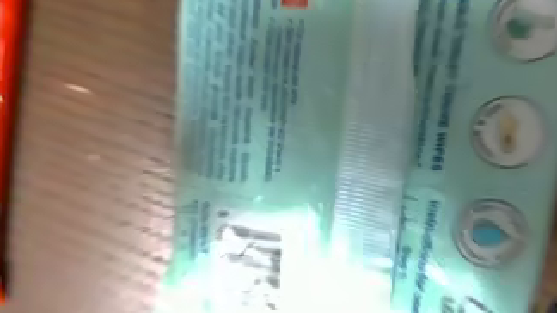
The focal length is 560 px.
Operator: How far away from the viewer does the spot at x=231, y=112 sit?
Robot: around 11.1 cm
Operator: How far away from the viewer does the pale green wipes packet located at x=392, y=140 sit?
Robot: around 10.4 cm
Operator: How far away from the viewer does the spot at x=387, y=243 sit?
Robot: around 10.7 cm
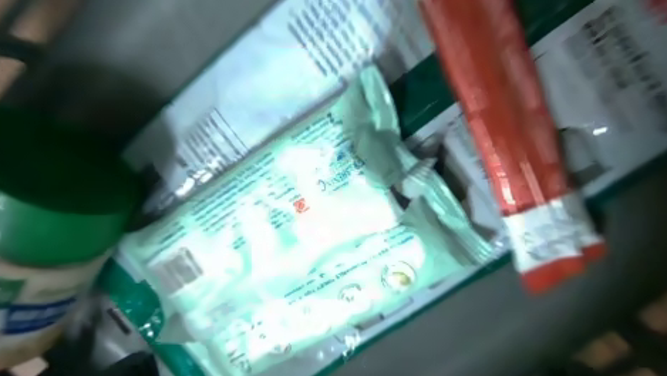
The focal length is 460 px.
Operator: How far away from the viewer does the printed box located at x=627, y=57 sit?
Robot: around 16.0 cm
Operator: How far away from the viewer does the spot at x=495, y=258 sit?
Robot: around 18.3 cm
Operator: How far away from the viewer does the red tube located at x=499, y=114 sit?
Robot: around 16.2 cm
